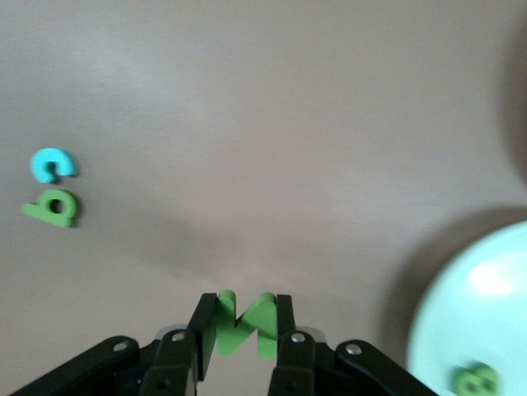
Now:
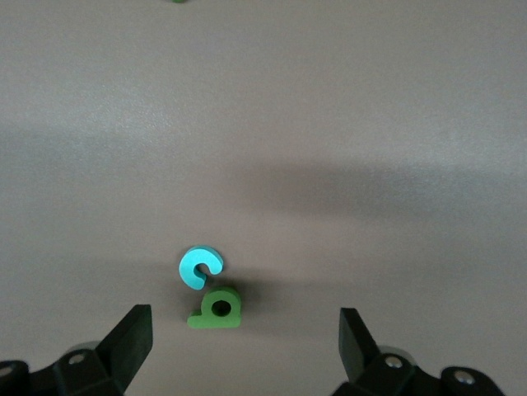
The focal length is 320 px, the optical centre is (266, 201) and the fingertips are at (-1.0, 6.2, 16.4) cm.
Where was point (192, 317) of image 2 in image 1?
[28, 204]
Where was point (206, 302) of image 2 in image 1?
[44, 196]
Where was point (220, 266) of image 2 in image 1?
[70, 170]
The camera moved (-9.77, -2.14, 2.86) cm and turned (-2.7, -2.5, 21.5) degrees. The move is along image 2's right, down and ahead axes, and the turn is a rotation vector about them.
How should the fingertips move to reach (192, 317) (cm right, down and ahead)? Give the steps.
In image 1: (28, 204)
Lens distortion: small
With the camera's turn undone = (28, 204) rotated by (2.7, 2.5, -21.5) degrees = (64, 271)
Parallax in x = 64 - 192 = -128 px
Pixels from centre = 64 - 266 = -202 px
Depth = (focal length * move right - pixels from centre * move ahead) / parallax = (320 * (-9.77) - (-202) * 2.86) / (-128) = (-3126.4 - (-577.72)) / (-128) = -2548.68 / (-128) = 19.9 cm
Right of the camera = (x - centre x) * depth / focal length = (192 - 266) * 19.9 / 320 = -4.6 cm
Down from the camera = (y - centre y) * depth / focal length = (317 - 201) * 19.9 / 320 = 7.2 cm
From the fingertips = (right, down, depth) - fingertips = (-4.6, 7.2, 19.9) - (-1.0, 6.2, 16.4) = (-3.6, 1.0, 3.5) cm
Between the fingers? no
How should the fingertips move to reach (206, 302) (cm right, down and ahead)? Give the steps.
In image 1: (44, 196)
Lens distortion: small
With the camera's turn undone = (44, 196) rotated by (2.7, 2.5, -21.5) degrees = (75, 258)
Parallax in x = 75 - 206 = -131 px
Pixels from centre = 75 - 266 = -191 px
Depth = (focal length * move right - pixels from centre * move ahead) / parallax = (320 * (-9.77) - (-191) * 2.86) / (-131) = (-3126.4 - (-546.26)) / (-131) = -2580.14 / (-131) = 19.7 cm
Right of the camera = (x - centre x) * depth / focal length = (206 - 266) * 19.7 / 320 = -3.7 cm
Down from the camera = (y - centre y) * depth / focal length = (302 - 201) * 19.7 / 320 = 6.2 cm
From the fingertips = (right, down, depth) - fingertips = (-3.7, 6.2, 19.7) - (-1.0, 6.2, 16.4) = (-2.7, 0.0, 3.3) cm
Between the fingers? no
